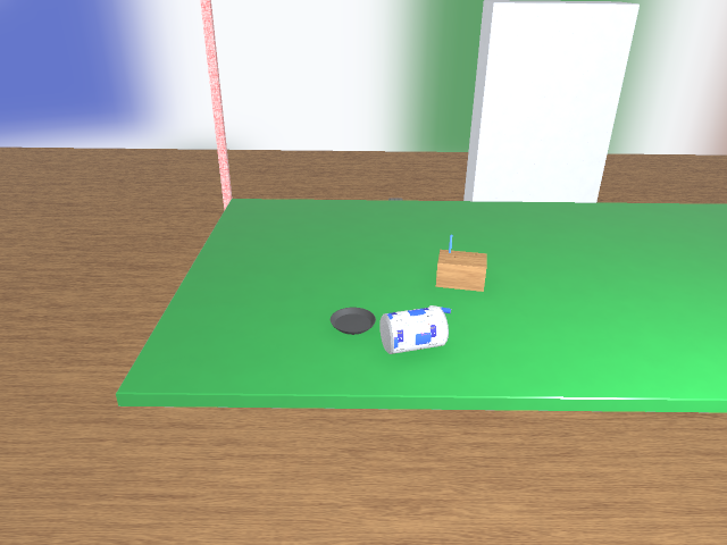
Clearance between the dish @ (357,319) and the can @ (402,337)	0.031 m
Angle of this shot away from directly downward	62 deg
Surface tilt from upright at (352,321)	90 deg
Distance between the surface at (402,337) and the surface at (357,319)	0.158 m
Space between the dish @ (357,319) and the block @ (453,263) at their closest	0.195 m
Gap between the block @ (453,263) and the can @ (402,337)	0.181 m
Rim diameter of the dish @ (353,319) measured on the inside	0.087 m
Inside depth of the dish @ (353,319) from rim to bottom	0.010 m
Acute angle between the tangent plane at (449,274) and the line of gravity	0 deg
